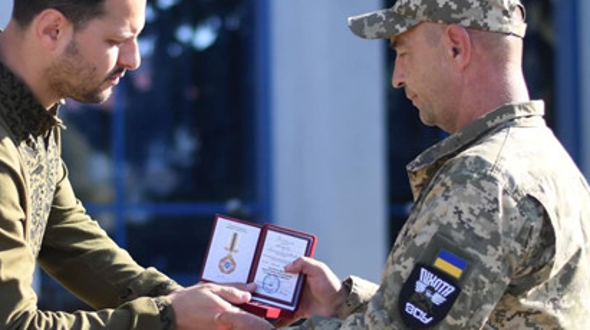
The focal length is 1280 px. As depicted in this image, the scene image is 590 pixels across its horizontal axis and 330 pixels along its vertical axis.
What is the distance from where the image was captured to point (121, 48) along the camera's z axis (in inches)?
125

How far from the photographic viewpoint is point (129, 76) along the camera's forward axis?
542 inches

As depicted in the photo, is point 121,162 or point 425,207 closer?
point 425,207

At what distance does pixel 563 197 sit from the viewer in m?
3.02

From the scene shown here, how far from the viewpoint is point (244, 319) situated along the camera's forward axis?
336 centimetres

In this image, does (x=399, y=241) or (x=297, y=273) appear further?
(x=297, y=273)

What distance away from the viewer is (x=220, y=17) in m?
14.1

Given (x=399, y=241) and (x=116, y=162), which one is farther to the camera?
(x=116, y=162)

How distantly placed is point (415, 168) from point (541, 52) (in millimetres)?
12924

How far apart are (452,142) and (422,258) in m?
0.34

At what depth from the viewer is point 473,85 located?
125 inches

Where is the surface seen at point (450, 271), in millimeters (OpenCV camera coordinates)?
(344, 238, 2872)

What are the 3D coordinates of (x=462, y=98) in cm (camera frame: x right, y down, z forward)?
(41, -16, 318)

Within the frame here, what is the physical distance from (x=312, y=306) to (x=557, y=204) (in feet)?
3.31

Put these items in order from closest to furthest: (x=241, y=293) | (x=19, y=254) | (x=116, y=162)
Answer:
(x=19, y=254) < (x=241, y=293) < (x=116, y=162)

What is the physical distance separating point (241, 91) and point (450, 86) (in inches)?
436

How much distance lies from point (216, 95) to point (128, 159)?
1.22 meters

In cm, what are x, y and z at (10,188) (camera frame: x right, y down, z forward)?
(-65, 5, 290)

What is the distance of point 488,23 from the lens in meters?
3.13

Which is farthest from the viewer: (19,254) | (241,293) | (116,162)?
(116,162)

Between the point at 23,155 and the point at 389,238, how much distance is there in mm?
11597

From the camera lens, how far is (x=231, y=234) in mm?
3849

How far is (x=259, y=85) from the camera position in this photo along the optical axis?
46.4ft
